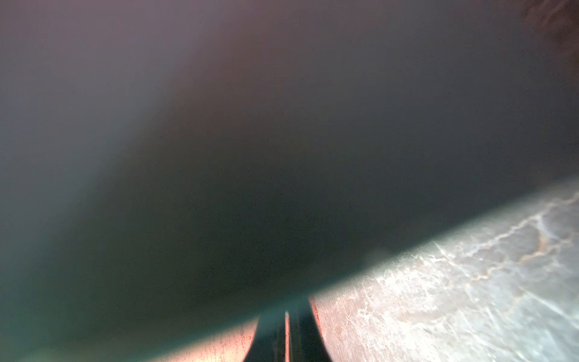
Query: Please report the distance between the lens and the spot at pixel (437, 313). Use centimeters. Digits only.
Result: 13.6
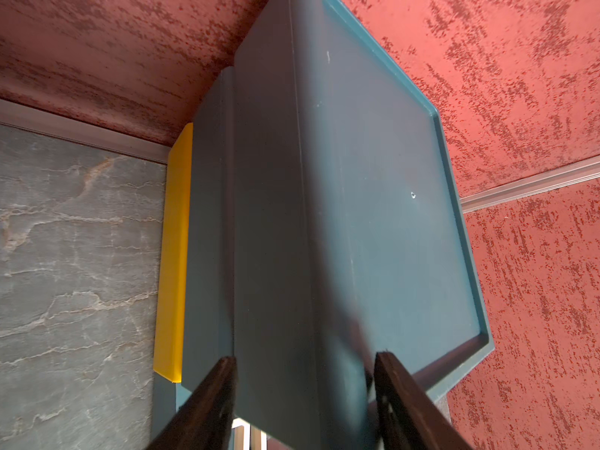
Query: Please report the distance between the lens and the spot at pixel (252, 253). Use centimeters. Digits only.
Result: 12.4
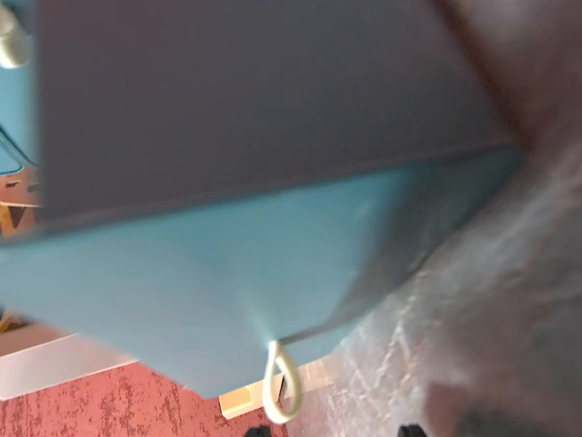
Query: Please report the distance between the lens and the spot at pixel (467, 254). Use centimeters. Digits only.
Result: 6.7
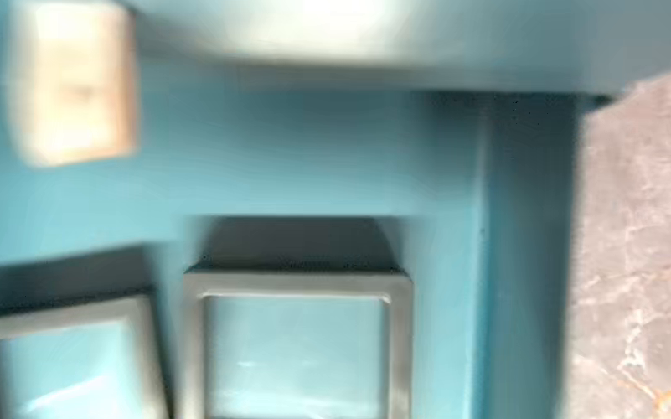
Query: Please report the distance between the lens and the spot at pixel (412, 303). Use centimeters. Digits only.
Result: 17.3
